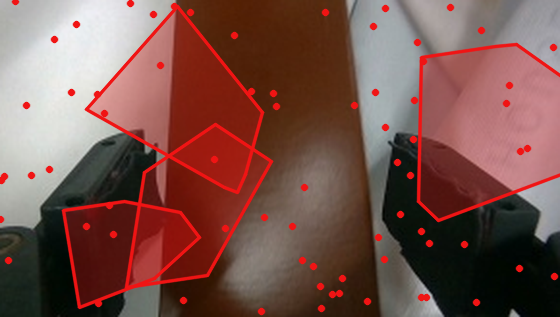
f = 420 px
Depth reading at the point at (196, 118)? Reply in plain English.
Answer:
The point at (196, 118) sits 4 in from the camera.
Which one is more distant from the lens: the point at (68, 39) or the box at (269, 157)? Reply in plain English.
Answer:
Seen from the camera, of the point at (68, 39) and the box at (269, 157) the further one is the point at (68, 39).
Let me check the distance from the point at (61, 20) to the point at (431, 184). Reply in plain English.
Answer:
distance from the point at (61, 20) to the point at (431, 184) is roughly 6 in
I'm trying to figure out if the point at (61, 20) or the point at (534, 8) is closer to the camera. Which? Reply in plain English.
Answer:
Of the point at (61, 20) and the point at (534, 8), the shallower in depth is the point at (534, 8).
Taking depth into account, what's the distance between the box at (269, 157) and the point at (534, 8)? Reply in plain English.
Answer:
The straight-line distance between the box at (269, 157) and the point at (534, 8) is 4 in.
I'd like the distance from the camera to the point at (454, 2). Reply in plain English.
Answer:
The point at (454, 2) has a depth from the camera of 7 in.
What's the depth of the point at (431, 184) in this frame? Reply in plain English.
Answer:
From the lens, the point at (431, 184) is about 3 in away.
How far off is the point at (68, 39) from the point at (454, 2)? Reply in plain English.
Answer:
The straight-line distance between the point at (454, 2) and the point at (68, 39) is 6 in.
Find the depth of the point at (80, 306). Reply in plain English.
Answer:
The photo places the point at (80, 306) at a depth of 3 in.
